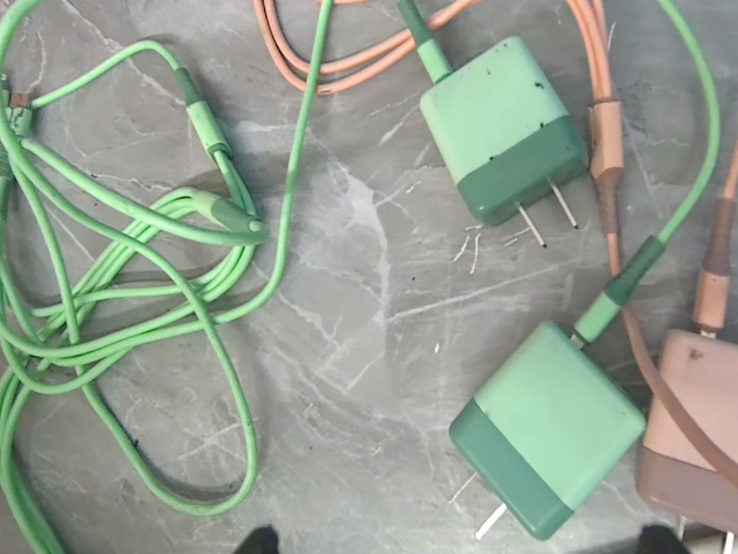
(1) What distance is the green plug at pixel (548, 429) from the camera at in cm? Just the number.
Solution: 17.2
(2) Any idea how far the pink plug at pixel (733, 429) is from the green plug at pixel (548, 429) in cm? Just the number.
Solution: 5.0
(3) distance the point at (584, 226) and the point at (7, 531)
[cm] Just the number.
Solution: 26.3
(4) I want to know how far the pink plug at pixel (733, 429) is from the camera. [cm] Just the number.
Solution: 15.2
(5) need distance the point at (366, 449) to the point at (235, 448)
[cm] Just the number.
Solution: 5.4
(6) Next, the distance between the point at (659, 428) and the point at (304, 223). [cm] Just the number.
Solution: 14.3
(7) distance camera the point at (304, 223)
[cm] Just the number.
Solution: 23.8
